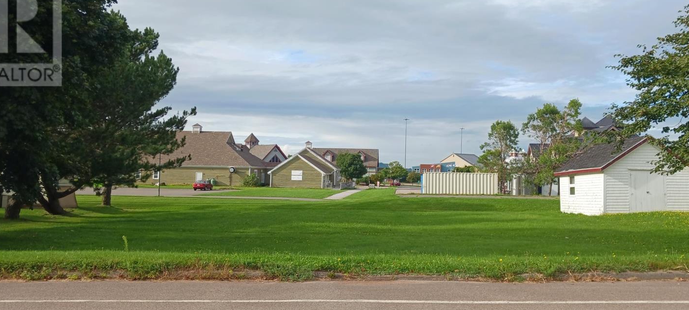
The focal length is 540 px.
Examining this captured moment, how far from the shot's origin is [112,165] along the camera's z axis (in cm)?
2271

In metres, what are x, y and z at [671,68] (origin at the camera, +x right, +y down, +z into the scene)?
(7.58, -2.02, 12.39)

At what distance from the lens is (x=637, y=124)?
1303 cm

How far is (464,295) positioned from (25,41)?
1163 cm

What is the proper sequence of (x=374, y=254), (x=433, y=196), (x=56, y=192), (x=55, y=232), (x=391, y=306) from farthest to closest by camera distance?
(x=433, y=196) → (x=56, y=192) → (x=55, y=232) → (x=374, y=254) → (x=391, y=306)

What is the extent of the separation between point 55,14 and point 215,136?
6344cm

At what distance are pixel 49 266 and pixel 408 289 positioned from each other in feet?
20.0

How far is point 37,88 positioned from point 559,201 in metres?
30.1

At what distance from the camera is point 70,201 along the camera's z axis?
31.0m

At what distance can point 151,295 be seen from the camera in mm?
8006

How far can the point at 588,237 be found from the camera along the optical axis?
17371 millimetres

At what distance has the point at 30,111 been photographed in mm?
13243

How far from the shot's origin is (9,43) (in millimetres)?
12866

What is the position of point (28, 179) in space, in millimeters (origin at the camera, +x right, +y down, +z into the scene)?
(-8666, 670, 15213)

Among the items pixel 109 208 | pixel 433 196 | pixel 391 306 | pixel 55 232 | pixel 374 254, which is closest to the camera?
pixel 391 306

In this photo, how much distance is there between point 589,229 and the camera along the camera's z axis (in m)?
19.8

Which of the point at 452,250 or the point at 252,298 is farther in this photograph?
the point at 452,250

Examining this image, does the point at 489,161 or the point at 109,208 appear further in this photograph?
the point at 489,161

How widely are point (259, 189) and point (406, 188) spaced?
70.7 feet

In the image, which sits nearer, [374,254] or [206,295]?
[206,295]

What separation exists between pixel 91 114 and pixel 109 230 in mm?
4169

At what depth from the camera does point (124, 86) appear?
77.8 feet

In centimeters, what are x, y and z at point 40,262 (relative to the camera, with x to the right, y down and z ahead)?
(-521, 184, 951)
